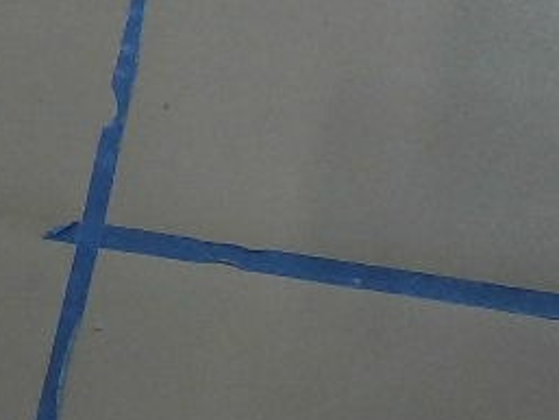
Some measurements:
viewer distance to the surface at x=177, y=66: 438 mm
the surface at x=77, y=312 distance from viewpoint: 425 mm
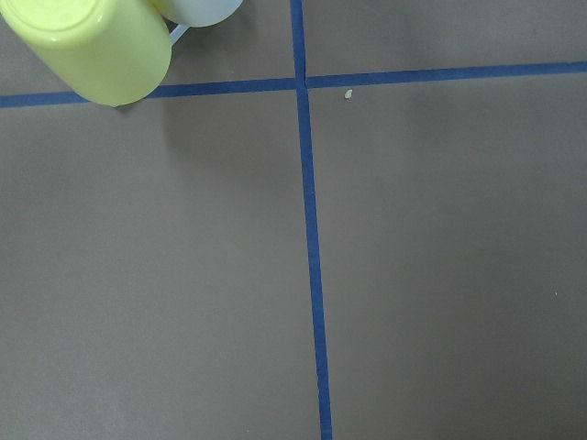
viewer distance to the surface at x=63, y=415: 362 mm
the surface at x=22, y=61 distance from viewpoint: 351 mm
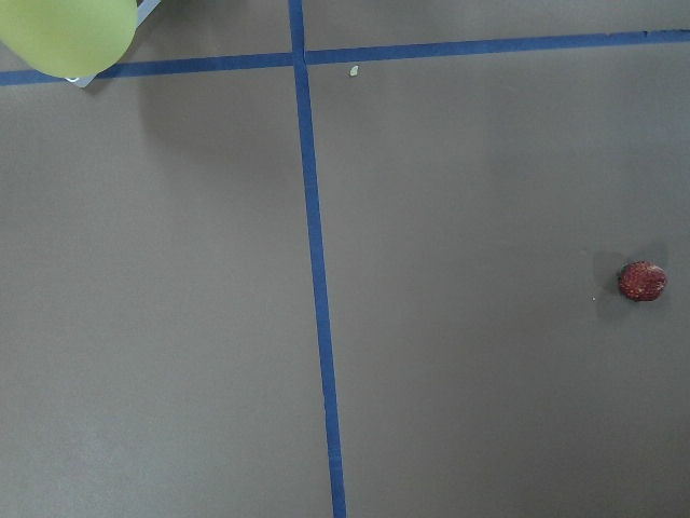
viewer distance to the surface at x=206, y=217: 370 mm
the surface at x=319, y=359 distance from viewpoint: 380 mm
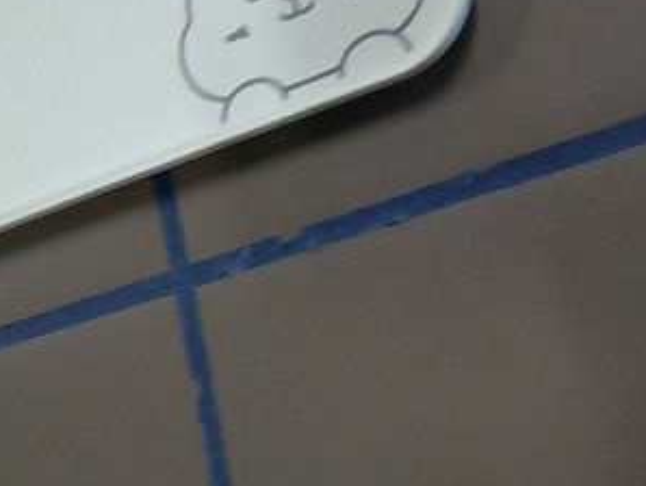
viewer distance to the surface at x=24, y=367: 460 mm
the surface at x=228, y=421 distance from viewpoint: 408 mm
